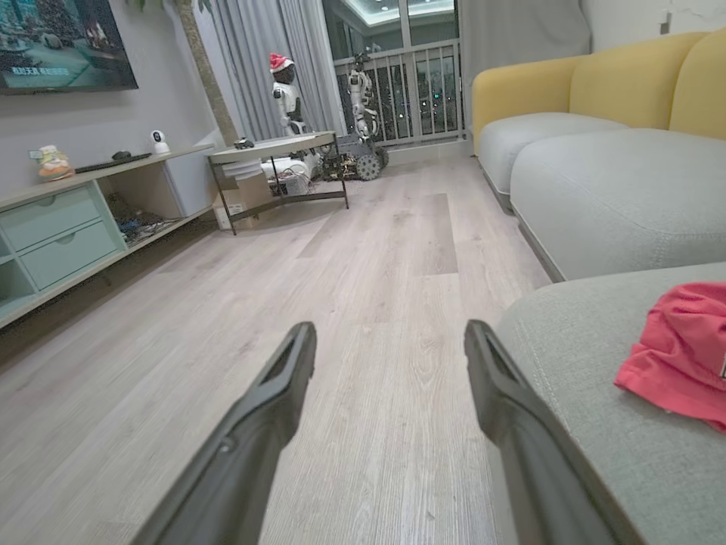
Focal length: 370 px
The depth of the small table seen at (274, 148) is 2.16 meters.
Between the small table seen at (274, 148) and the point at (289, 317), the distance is 1.26 meters.
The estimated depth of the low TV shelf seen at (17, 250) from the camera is 1.35 meters.
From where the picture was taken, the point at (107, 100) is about 2.12 meters away.
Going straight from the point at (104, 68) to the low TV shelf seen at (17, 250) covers 1.22 meters.
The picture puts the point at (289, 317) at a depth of 1.25 meters.
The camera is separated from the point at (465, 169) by 2.85 meters.
